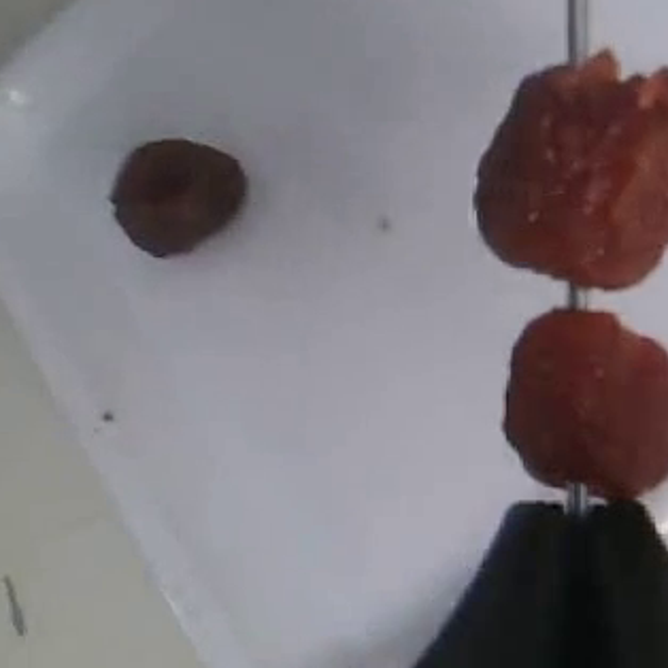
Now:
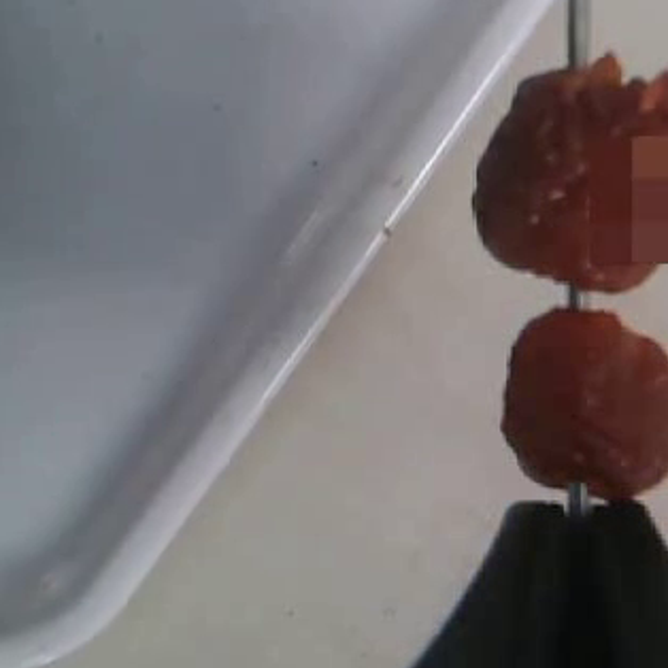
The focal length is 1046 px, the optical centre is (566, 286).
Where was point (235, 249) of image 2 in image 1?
hidden
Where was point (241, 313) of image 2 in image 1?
hidden
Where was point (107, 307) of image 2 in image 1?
[489, 432]
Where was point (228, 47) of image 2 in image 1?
hidden
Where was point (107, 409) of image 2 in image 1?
[468, 531]
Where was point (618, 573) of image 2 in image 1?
on the gripper
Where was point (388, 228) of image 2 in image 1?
out of view
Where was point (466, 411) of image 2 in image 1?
out of view
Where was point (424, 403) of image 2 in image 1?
out of view
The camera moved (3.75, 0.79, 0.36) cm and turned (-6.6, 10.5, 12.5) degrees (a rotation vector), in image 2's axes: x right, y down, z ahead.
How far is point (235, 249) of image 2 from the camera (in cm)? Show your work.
In image 1: hidden, so can't triangulate
Depth ≈ 19.2 cm
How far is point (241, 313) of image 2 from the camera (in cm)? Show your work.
In image 1: hidden, so can't triangulate
Depth ≈ 19.0 cm
